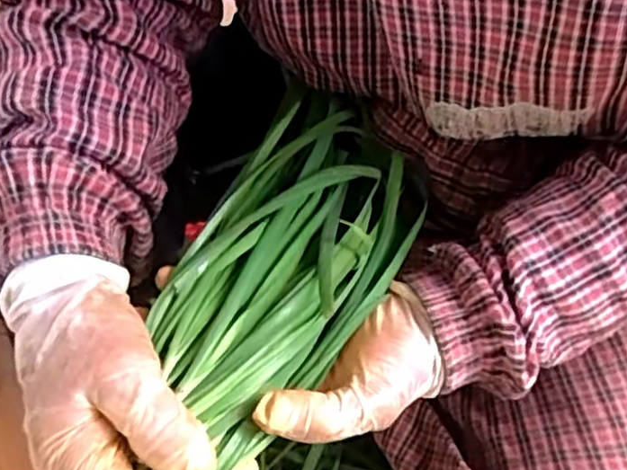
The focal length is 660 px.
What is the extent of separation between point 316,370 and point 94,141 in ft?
0.523

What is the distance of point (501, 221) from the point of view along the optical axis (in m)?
0.377

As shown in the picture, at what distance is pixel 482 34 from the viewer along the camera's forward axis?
318mm

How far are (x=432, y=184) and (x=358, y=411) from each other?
7.55 inches

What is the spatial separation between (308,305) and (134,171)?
11.5 cm

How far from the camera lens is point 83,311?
0.295 meters

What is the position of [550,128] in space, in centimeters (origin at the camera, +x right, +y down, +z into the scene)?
(13.1, -5.9, 36.0)

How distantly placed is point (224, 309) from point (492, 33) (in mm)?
187

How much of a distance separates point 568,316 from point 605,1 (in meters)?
0.165

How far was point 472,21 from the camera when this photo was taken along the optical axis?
31.5 centimetres

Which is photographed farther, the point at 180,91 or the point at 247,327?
the point at 180,91

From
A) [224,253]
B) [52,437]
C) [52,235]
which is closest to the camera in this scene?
[52,437]

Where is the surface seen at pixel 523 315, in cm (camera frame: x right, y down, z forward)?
(11.0, 4.3, 34.2)

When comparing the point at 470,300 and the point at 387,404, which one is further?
the point at 470,300

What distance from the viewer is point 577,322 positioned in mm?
355

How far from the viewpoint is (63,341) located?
0.942ft

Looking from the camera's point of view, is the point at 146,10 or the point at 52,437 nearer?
the point at 52,437

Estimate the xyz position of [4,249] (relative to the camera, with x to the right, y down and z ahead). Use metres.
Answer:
(-0.145, 0.007, 0.316)

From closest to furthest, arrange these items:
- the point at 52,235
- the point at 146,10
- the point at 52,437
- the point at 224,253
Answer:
1. the point at 52,437
2. the point at 52,235
3. the point at 224,253
4. the point at 146,10

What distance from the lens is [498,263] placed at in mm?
357

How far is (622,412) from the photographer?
0.382 m

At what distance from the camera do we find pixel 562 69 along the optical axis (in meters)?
0.301

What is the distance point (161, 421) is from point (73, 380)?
4.0cm
